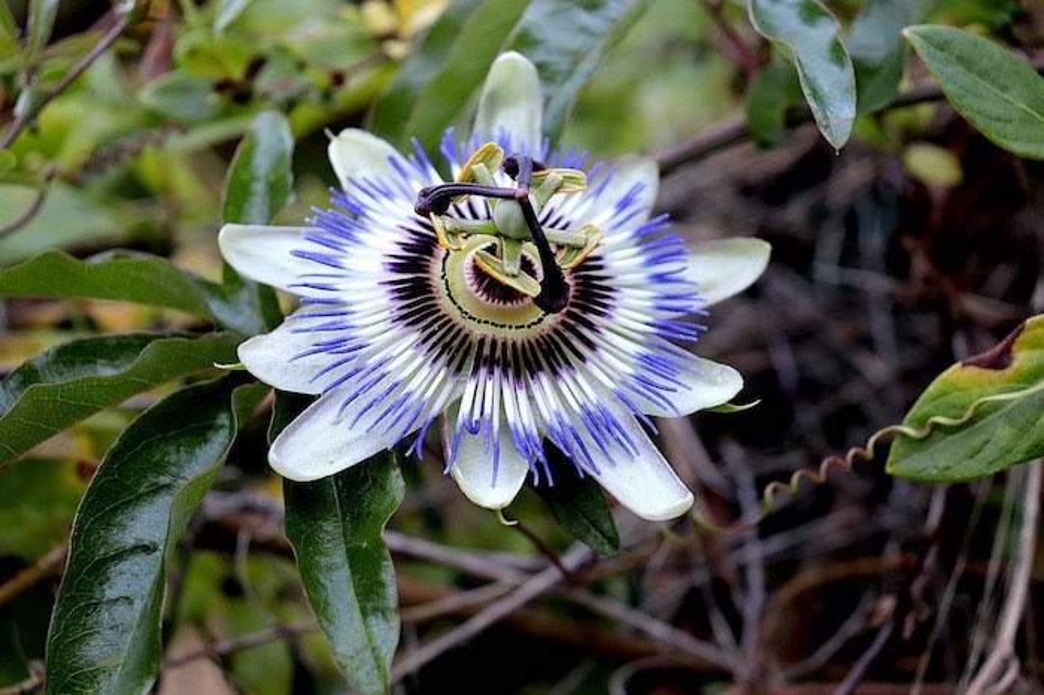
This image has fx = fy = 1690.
Tell me how wide the thin brown twig at pixel [489, 615] is. Around 0.3 centimeters.
Tell me how wide the white petal at pixel [327, 440] is. Around 1.1 centimeters.
Is the thin brown twig at pixel [489, 615] or is the glossy green leaf at pixel [255, 205] the farther one from the camera? The thin brown twig.
Find the distance between the white petal at pixel [327, 440] and the camera. Around 25.4 centimeters.
